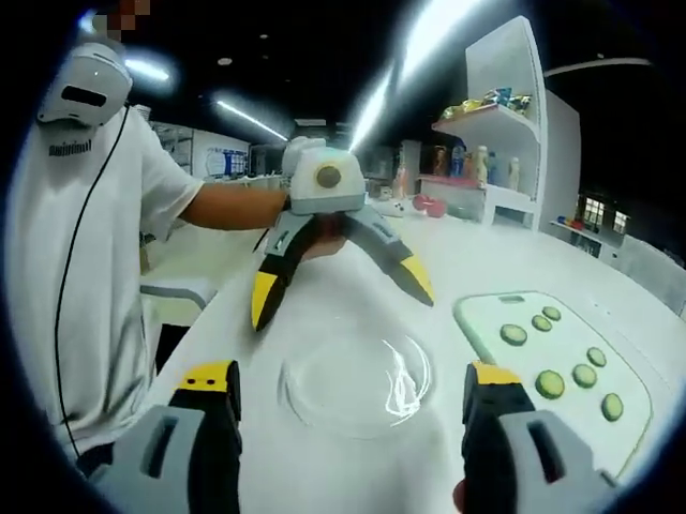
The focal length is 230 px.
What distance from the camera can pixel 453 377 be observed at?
146 millimetres

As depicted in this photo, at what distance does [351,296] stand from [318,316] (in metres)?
0.05

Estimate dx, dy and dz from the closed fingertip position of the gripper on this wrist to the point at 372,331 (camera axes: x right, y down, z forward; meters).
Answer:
(0.005, 0.012, 0.073)

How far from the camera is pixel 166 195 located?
0.819ft

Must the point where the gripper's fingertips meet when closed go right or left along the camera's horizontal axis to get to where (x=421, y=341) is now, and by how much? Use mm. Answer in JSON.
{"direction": "right", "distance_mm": 49}

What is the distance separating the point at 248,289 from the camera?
252mm

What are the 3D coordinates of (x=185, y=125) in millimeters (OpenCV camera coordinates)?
(-3654, -2861, 3218)

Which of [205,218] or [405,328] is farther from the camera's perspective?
[205,218]

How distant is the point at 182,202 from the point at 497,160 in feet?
4.39

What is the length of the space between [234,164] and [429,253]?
683.8 centimetres

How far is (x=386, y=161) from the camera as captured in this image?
20.000ft

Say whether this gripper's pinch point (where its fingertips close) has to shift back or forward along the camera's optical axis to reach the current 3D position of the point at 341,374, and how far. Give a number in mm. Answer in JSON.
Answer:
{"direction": "forward", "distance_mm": 23}

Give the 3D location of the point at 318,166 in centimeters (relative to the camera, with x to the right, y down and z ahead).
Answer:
(-3.3, -8.4, 19.5)

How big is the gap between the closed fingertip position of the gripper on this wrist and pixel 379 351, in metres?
0.05

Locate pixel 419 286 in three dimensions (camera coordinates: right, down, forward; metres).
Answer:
(0.054, 0.024, 0.183)

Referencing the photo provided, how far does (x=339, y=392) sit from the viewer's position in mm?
134

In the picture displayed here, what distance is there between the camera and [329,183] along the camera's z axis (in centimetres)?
20.3

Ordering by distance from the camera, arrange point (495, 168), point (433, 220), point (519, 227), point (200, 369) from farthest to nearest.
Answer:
1. point (495, 168)
2. point (519, 227)
3. point (433, 220)
4. point (200, 369)

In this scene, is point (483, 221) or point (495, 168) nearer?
point (483, 221)

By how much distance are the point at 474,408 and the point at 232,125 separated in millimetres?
6577

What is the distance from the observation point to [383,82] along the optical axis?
10.697 ft

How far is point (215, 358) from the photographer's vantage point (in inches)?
5.71

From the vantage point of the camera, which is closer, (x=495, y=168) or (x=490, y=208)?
(x=490, y=208)

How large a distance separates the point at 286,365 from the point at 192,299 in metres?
0.36

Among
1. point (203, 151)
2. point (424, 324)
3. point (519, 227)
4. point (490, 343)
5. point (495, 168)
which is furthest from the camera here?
point (203, 151)

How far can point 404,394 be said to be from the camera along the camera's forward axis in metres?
0.13

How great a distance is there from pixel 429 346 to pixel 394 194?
3.938ft
